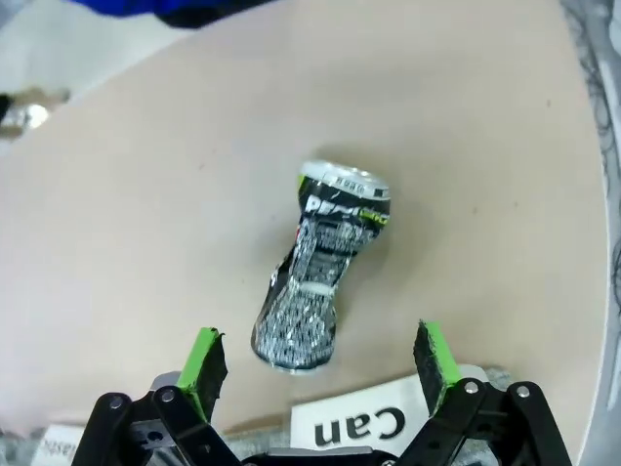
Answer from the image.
Say which is nearer to the lens: point 369,386 or point 261,63. Reply in plain English. Comparing point 369,386 and point 261,63, the smaller distance from the camera belongs to point 261,63.
Please identify which of point 112,221 and point 282,282 is nearest the camera. Reply in plain English. Of point 282,282 and point 112,221, the one nearer the lens is point 282,282.
Report the depth value at point 545,187. Reply in plain English. The depth of point 545,187 is 220 mm.
